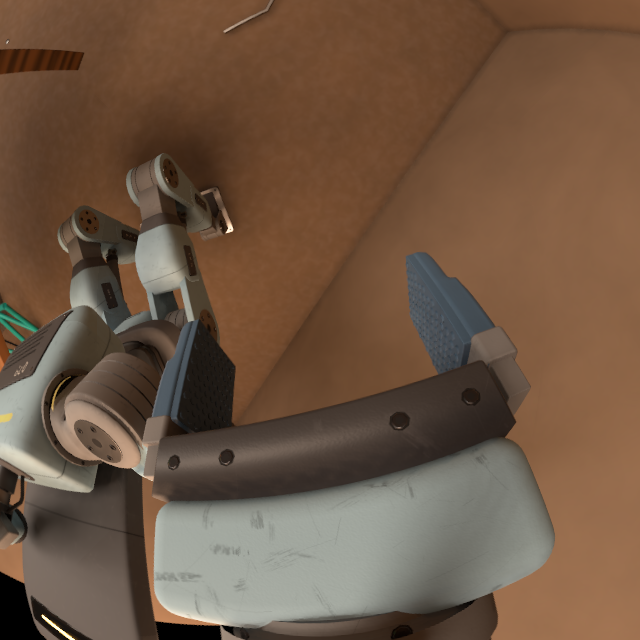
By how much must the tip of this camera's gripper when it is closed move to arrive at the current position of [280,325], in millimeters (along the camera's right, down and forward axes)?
(-230, 34, 1545)

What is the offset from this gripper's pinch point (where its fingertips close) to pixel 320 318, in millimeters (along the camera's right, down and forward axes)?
(7, -7, 1361)

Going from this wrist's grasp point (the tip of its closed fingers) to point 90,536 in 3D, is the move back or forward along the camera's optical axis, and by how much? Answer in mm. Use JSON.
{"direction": "forward", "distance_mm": 108}

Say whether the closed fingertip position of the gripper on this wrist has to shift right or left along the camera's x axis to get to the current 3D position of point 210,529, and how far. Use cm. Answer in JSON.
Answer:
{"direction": "left", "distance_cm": 2.0}

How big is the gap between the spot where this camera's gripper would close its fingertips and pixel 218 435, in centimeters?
7.4

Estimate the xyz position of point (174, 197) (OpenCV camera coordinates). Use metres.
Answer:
(-0.412, -0.347, 0.682)

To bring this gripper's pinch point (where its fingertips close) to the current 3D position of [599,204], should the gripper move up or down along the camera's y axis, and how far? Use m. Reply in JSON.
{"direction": "up", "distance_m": 0.257}

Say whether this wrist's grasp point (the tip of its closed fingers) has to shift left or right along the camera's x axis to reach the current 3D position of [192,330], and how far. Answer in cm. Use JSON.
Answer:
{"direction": "left", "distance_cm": 5.2}

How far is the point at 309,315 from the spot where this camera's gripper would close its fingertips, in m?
1.505

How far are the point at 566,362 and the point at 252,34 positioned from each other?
1401mm

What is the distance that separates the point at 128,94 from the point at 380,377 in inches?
59.29

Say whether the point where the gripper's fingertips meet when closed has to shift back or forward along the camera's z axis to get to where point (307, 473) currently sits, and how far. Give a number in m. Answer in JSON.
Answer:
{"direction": "back", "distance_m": 0.075}

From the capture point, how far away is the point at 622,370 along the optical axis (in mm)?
296

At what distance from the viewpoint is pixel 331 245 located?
4.471 feet

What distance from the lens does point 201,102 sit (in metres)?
0.822

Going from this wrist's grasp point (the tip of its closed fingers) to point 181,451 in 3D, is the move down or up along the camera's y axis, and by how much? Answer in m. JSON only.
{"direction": "down", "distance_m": 0.038}

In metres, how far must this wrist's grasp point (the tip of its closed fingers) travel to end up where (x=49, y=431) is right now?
0.362

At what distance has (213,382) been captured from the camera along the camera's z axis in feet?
0.385

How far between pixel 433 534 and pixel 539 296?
0.669 metres

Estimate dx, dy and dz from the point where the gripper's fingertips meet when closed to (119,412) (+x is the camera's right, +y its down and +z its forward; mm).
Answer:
(-192, 92, 90)
